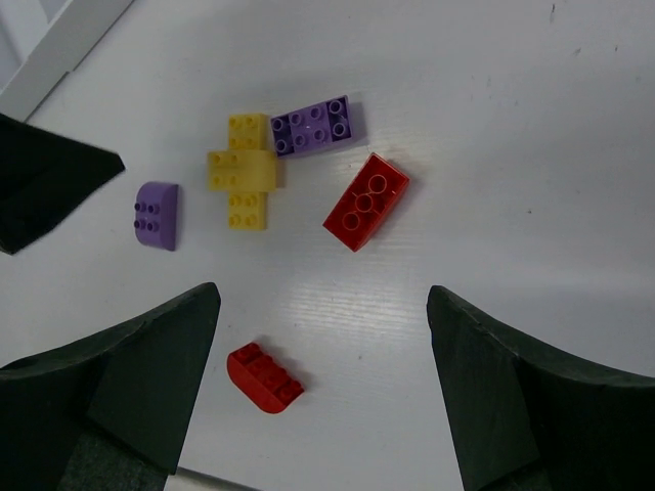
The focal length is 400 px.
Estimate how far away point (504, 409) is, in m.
0.080
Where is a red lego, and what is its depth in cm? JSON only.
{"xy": [374, 191], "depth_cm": 27.6}
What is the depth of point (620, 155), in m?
0.237
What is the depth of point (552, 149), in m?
0.251
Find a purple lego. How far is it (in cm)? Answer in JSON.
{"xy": [156, 222], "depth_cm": 35.8}
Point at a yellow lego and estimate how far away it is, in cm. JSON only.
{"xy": [247, 205], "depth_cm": 32.7}
